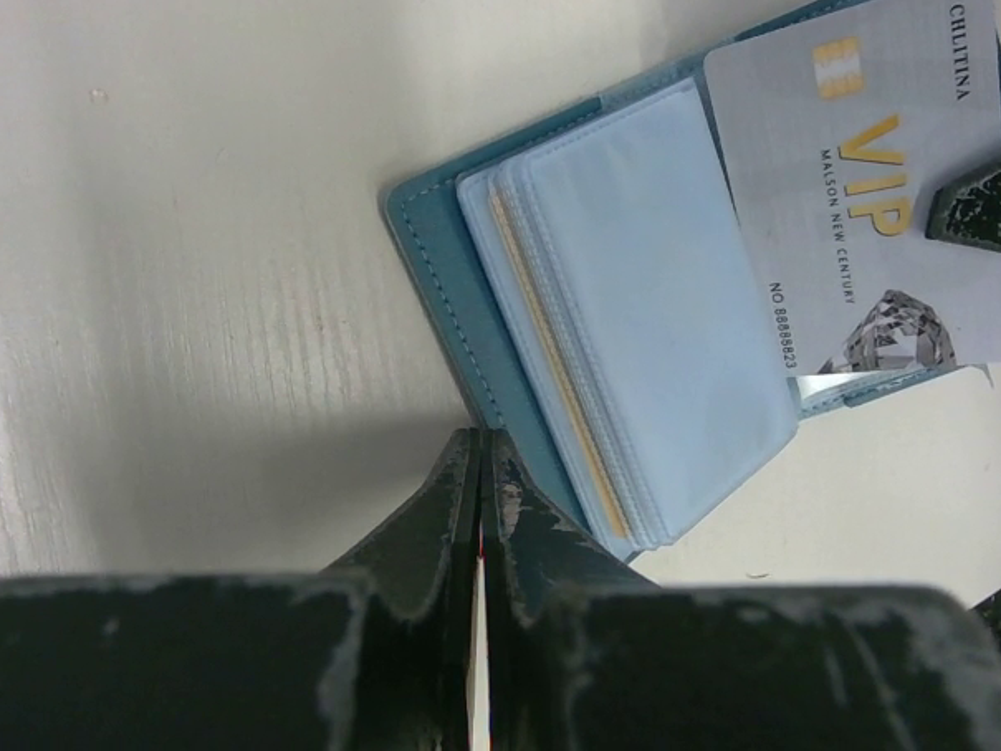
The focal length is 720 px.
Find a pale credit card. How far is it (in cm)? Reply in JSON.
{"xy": [857, 96], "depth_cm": 15.1}
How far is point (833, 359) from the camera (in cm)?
17.5
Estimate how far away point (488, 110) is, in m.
0.152
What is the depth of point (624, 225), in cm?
14.9
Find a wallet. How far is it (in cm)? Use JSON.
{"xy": [750, 429], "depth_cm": 16.9}
